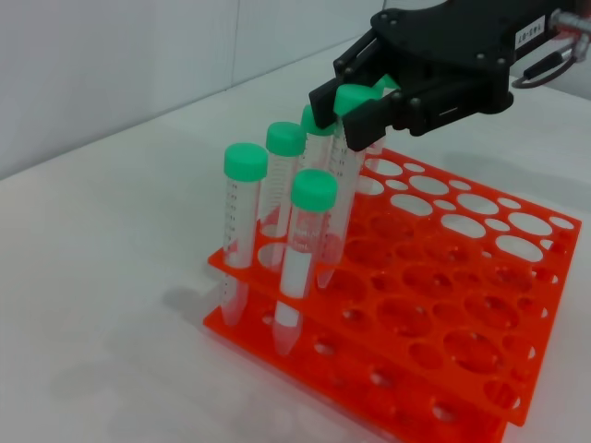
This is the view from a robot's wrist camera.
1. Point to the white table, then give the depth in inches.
column 112, row 305, 13 inches
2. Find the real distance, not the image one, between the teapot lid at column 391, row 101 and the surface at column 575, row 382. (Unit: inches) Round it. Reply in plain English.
No teapot lid in view, so I can't say.
